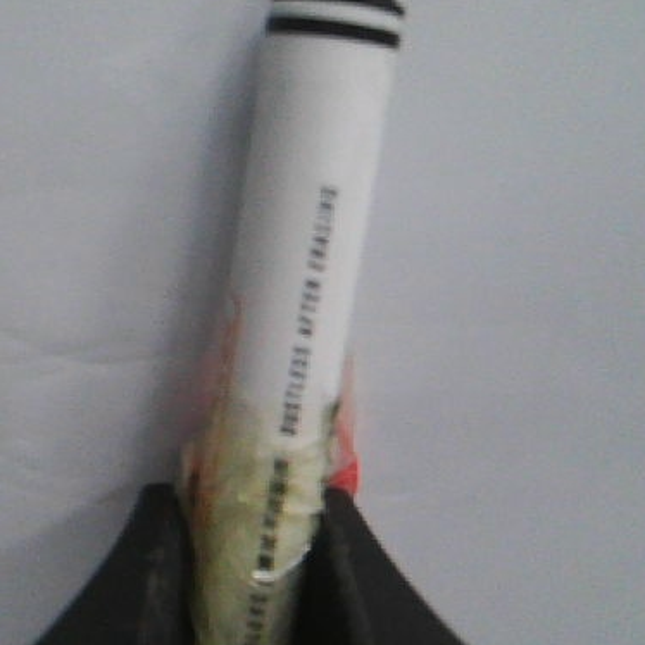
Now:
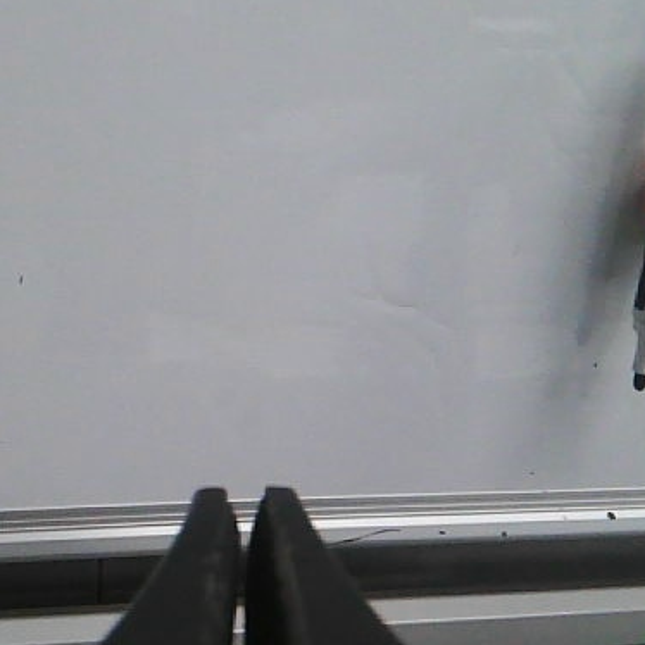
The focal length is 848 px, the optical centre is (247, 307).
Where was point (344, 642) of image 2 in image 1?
on the gripper
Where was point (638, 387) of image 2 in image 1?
out of view
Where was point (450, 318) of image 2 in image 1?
out of view
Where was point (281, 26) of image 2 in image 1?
out of view
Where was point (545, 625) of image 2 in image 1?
out of view
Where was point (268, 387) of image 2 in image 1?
out of view
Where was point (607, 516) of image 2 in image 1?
out of view
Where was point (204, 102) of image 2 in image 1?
out of view
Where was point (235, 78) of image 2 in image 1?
out of view
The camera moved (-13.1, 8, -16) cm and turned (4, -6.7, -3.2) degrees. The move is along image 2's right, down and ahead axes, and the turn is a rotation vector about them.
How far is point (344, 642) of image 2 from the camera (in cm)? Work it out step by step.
In image 1: it moves with the camera, so can't triangulate
Depth by eye ≈ 7.7 cm
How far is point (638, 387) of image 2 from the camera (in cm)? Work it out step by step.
In image 1: out of view, so can't triangulate
Depth by eye ≈ 29.8 cm
